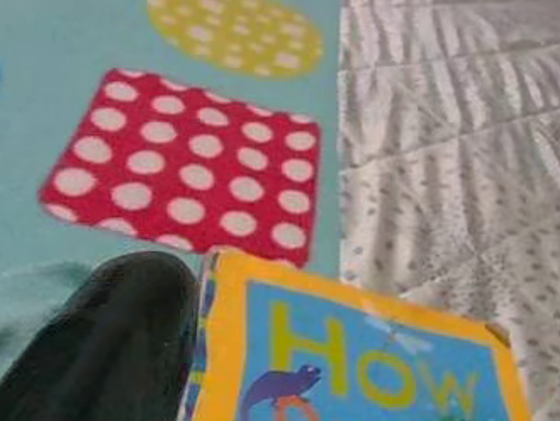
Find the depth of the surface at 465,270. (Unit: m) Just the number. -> 0.397
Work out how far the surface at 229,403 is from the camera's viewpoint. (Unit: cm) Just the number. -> 26.4
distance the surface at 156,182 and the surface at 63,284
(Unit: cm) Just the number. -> 10.2
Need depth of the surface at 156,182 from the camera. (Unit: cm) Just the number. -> 37.3
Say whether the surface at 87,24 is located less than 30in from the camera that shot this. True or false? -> True.
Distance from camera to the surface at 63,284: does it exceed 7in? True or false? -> True.
